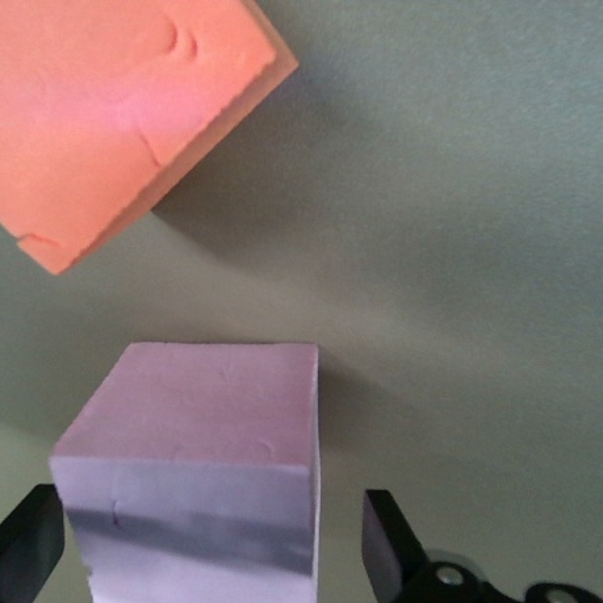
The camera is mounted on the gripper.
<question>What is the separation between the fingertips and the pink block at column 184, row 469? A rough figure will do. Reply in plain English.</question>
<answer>The fingertips are 0.05 meters from the pink block at column 184, row 469.</answer>
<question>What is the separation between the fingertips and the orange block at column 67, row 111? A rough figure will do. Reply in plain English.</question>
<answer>The fingertips are 0.13 meters from the orange block at column 67, row 111.</answer>
